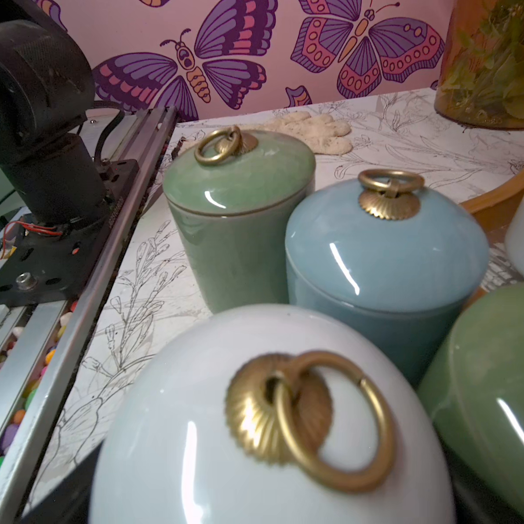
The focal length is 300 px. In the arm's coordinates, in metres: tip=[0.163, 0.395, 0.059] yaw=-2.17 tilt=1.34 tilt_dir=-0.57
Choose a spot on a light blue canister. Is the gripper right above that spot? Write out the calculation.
Light blue canister: at (387, 250)
Going straight down, the gripper lands at: (271, 424)
Offset right in the picture ≈ 0.041 m
Offset up in the picture ≈ 0.036 m
Picture right, in the arm's axes = (cos(yaw), sin(yaw)) = (cos(-2.17), sin(-2.17)) = (-0.564, -0.826)
Picture up, in the arm's axes = (-sin(yaw), cos(yaw)) = (0.826, -0.564)
Move = offset right × picture right + offset up × picture up = 0.041 × (-0.564, -0.826) + 0.036 × (0.826, -0.564) = (0.007, -0.054) m
Target = tip + move = (0.163, 0.395) + (0.007, -0.054) = (0.170, 0.341) m
Distance to move = √(0.007² + (-0.054)²) = 0.054 m
Lined up (within 0.02 m)? 0.054 ≥ 0.02, so no
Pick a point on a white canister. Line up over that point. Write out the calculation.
White canister: at (202, 449)
Going straight down, the gripper lands at: (271, 424)
Offset right in the picture ≈ -0.009 m
Offset up in the picture ≈ -0.022 m
Picture right, in the arm's axes = (cos(yaw), sin(yaw)) = (cos(-2.17), sin(-2.17)) = (-0.564, -0.826)
Picture up, in the arm's axes = (-sin(yaw), cos(yaw)) = (0.826, -0.564)
Move = offset right × picture right + offset up × picture up = -0.009 × (-0.564, -0.826) + (-0.022) × (0.826, -0.564) = (-0.013, 0.020) m
Target = tip + move = (0.163, 0.395) + (-0.013, 0.020) = (0.150, 0.415) m
Distance to move = √((-0.013)² + 0.020²) = 0.024 m
Lined up to begin with (within 0.02 m)? 0.024 ≥ 0.02, so no
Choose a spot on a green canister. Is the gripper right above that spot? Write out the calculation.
Green canister: at (237, 182)
Going straight down, the gripper lands at: (271, 424)
Offset right in the picture ≈ -0.013 m
Offset up in the picture ≈ 0.081 m
Picture right, in the arm's axes = (cos(yaw), sin(yaw)) = (cos(-2.17), sin(-2.17)) = (-0.564, -0.826)
Picture up, in the arm's axes = (-sin(yaw), cos(yaw)) = (0.826, -0.564)
Move = offset right × picture right + offset up × picture up = -0.013 × (-0.564, -0.826) + 0.081 × (0.826, -0.564) = (0.074, -0.035) m
Target = tip + move = (0.163, 0.395) + (0.074, -0.035) = (0.237, 0.360) m
Distance to move = √(0.074² + (-0.035)²) = 0.082 m
Lined up (within 0.02 m)? 0.082 ≥ 0.02, so no
